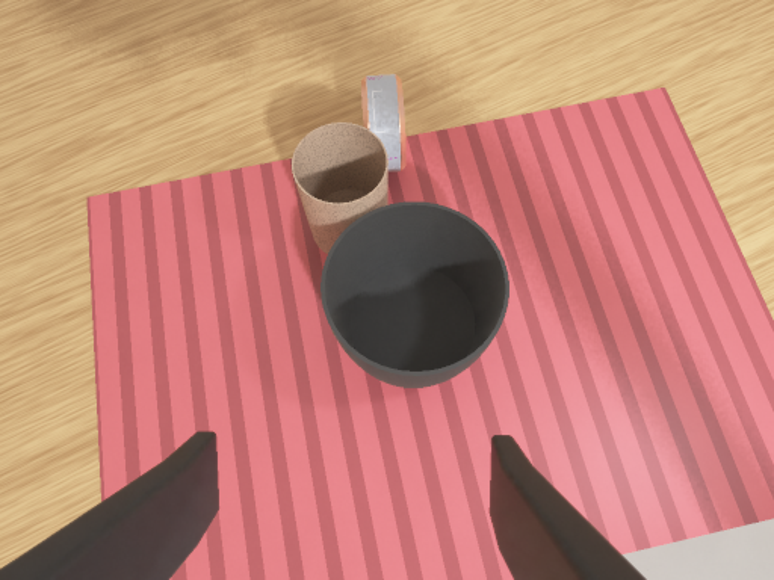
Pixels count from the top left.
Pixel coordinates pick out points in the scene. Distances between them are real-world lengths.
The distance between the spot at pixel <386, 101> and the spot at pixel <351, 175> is 7.3 cm.
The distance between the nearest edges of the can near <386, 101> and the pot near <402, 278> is 6.8 cm.
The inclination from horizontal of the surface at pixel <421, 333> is 0°.
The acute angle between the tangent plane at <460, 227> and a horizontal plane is 86°.
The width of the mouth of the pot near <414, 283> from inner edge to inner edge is 13.2 cm.
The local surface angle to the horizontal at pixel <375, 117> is 27°.
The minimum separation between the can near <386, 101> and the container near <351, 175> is 0.7 cm.
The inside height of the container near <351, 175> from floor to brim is 9.5 cm.
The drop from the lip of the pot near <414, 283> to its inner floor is 8.8 cm.
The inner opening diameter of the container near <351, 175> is 7.1 cm.
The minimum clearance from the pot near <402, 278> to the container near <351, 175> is 0.5 cm.
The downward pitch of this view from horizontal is 68°.
